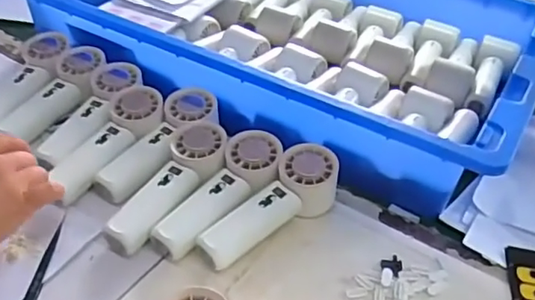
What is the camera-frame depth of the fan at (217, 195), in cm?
52.7
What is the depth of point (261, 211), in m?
0.492
